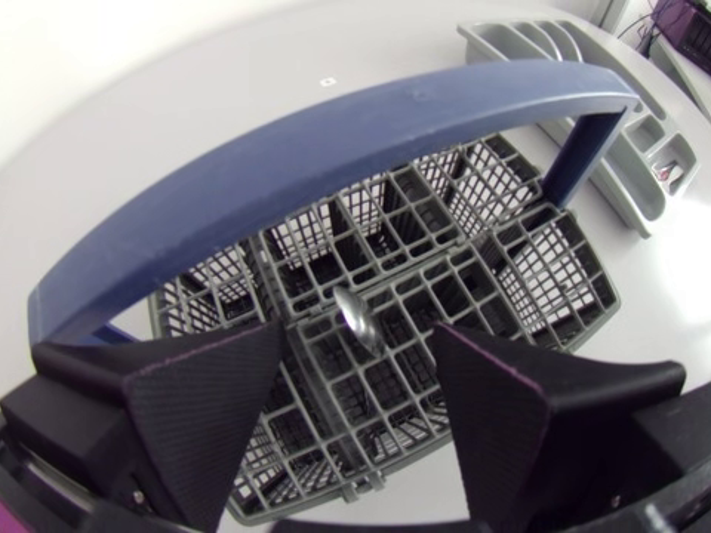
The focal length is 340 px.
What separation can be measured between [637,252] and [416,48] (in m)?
0.515

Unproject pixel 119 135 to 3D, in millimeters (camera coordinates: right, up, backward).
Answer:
(-433, 224, -463)

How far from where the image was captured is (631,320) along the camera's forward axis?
334 millimetres

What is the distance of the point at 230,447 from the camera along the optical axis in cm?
7.6

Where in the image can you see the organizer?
[585,89]

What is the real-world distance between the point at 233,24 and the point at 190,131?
36.4 cm

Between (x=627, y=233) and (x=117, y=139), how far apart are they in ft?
2.813

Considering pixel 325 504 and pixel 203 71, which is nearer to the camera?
pixel 325 504

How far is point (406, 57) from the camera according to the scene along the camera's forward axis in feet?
1.646

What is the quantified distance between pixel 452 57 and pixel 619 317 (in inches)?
20.20

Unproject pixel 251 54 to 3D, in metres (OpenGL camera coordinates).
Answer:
(-0.204, 0.393, -0.517)

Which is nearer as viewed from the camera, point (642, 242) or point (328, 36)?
point (642, 242)

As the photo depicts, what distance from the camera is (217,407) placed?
7.1 cm

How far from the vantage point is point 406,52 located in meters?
0.508

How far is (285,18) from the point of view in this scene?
56.2 cm

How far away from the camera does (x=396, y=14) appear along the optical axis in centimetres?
56.1

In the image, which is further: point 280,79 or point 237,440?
point 280,79

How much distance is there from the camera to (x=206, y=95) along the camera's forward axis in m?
0.481
